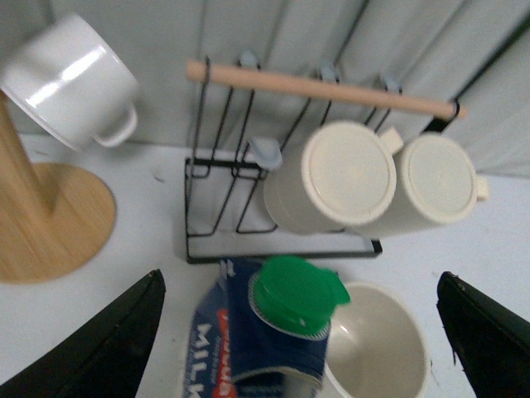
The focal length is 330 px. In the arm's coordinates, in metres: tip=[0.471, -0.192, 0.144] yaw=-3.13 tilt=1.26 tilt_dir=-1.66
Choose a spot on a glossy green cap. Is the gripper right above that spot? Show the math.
Glossy green cap: pixel (298, 296)
Spot straight below the gripper: (277, 295)
Gap right in the picture ≈ 0.008 m
Gap up in the picture ≈ 0.001 m
Picture right, in the arm's axes = (cos(yaw), sin(yaw)) = (cos(-3.13), sin(-3.13)) = (-1.000, -0.012)
Picture up, in the arm's axes = (-sin(yaw), cos(yaw)) = (0.012, -1.000)
Move = gap right × picture right + gap up × picture up = 0.008 × (-1.000, -0.012) + 0.001 × (0.012, -1.000) = (-0.008, -0.001) m
New position = tip + move = (0.471, -0.192) + (-0.008, -0.001) = (0.463, -0.193) m
Length of the move = √((-0.008)² + (-0.001)²) = 0.008 m
Lined up (within 0.02 m)? 0.008 < 0.02, so yes
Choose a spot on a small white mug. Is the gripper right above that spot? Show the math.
Small white mug: pixel (69, 79)
Spot straight below the gripper: (277, 295)
Gap right in the picture ≈ -0.122 m
Gap up in the picture ≈ 0.145 m
Picture right, in the arm's axes = (cos(yaw), sin(yaw)) = (cos(-3.13), sin(-3.13)) = (-1.000, -0.012)
Picture up, in the arm's axes = (-sin(yaw), cos(yaw)) = (0.012, -1.000)
Move = gap right × picture right + gap up × picture up = -0.122 × (-1.000, -0.012) + 0.145 × (0.012, -1.000) = (0.124, -0.144) m
New position = tip + move = (0.471, -0.192) + (0.124, -0.144) = (0.595, -0.336) m
Length of the move = √(0.124² + (-0.144)²) = 0.190 m
Lined up (within 0.02 m)? 0.190 ≥ 0.02, so no
